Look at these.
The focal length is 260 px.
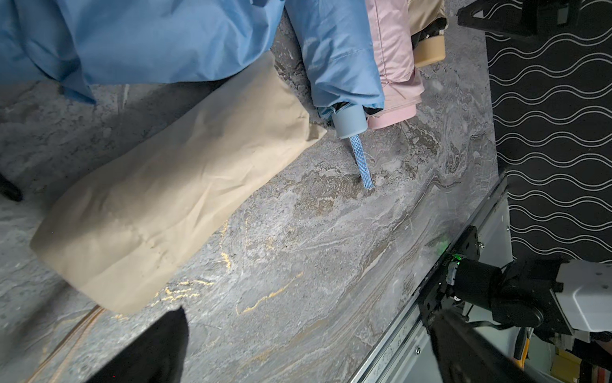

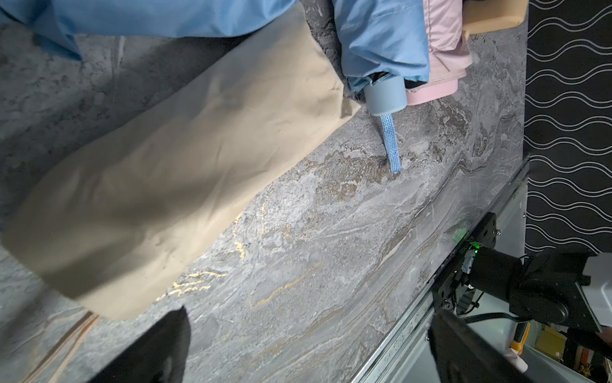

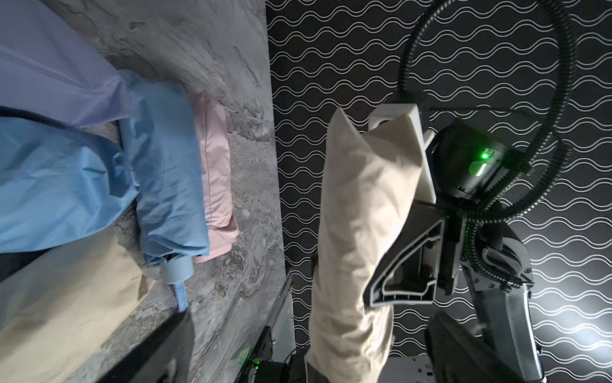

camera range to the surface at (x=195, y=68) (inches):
14.0
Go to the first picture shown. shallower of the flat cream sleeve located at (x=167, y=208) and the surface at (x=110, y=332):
flat cream sleeve located at (x=167, y=208)
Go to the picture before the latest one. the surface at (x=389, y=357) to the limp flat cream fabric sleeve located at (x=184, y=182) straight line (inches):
13.4
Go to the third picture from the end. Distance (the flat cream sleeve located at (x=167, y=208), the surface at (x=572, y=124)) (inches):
26.5
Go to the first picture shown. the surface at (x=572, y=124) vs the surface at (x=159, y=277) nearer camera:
surface at (x=159, y=277)
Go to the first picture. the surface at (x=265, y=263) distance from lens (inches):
9.2
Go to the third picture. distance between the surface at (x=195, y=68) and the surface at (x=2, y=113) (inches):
9.4
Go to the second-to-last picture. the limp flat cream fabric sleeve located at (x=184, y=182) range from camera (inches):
4.6
